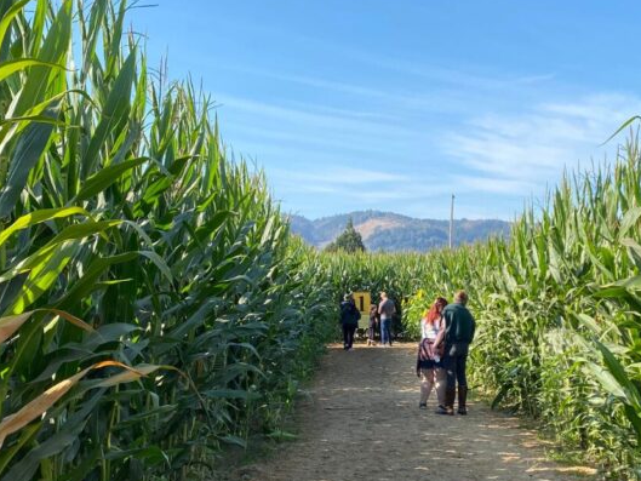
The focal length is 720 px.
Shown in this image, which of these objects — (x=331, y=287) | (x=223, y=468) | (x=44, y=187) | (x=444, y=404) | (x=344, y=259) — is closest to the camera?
(x=44, y=187)

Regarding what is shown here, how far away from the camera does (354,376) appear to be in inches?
549

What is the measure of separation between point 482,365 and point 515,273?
92.9 inches

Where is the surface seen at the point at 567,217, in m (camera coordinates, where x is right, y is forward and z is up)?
(2.65, 7.63, 0.24)

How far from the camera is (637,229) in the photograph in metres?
5.11

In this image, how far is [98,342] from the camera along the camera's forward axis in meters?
2.37

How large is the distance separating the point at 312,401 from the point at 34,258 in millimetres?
9120

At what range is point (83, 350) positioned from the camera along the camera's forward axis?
238cm

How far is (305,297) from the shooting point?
38.2 feet

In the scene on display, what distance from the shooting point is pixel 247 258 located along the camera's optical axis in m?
5.82

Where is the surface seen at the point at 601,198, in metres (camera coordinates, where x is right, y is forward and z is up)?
(2.83, 7.15, 0.42)

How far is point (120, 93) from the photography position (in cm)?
266

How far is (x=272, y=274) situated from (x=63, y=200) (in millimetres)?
5508

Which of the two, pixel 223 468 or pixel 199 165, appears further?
pixel 223 468

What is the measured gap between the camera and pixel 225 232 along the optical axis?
541 centimetres

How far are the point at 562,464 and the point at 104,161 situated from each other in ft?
17.5

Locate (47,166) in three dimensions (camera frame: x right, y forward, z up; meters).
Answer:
(-0.99, 2.71, 0.27)

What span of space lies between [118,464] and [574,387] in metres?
4.43

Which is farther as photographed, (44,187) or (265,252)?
(265,252)

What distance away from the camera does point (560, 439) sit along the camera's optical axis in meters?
7.30

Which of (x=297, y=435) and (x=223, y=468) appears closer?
(x=223, y=468)

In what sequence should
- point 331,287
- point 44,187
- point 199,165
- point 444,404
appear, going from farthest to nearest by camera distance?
1. point 331,287
2. point 444,404
3. point 199,165
4. point 44,187

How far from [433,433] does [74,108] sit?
20.5 feet
